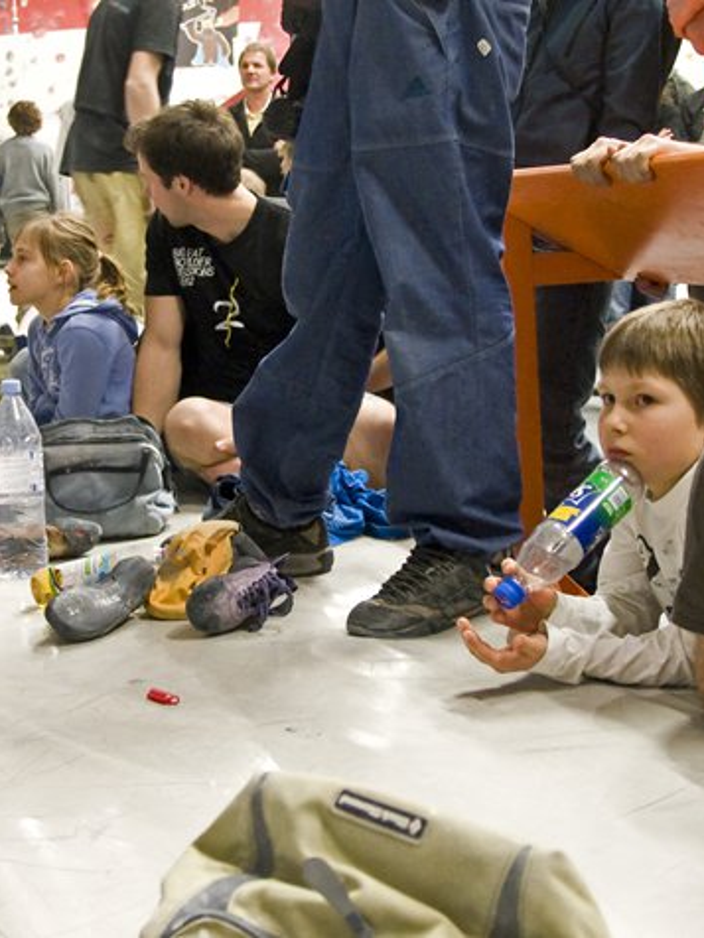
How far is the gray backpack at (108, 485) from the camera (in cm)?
335.4
